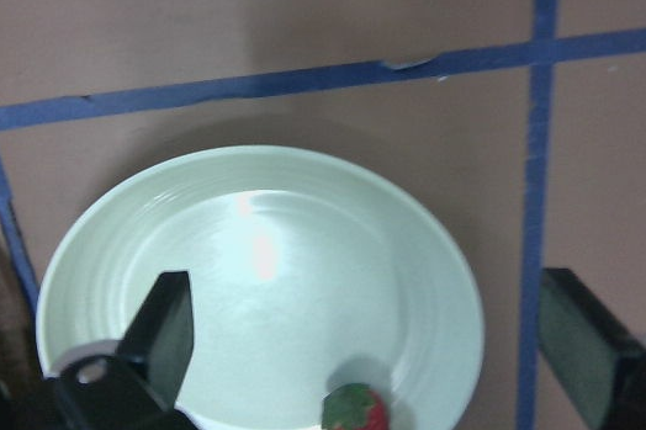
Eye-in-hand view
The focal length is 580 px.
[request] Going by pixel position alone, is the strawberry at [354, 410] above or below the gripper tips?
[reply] below
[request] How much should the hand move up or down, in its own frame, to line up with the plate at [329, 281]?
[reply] 45 mm down
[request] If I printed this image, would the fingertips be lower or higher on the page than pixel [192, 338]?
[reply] higher
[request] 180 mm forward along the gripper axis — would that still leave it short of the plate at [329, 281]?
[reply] no
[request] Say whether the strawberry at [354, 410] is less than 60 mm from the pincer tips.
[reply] no
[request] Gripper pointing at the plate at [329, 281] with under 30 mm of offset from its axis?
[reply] no
